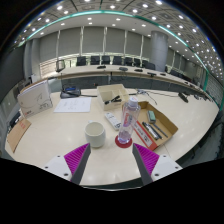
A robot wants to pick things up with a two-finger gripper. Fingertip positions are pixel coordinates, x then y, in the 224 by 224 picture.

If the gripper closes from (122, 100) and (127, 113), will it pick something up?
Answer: No

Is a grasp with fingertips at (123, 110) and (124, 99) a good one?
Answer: No

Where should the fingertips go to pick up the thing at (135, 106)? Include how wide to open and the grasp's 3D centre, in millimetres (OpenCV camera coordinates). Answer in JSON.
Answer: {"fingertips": [[119, 104], [143, 107]], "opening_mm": 88, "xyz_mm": [69, -21, 301]}

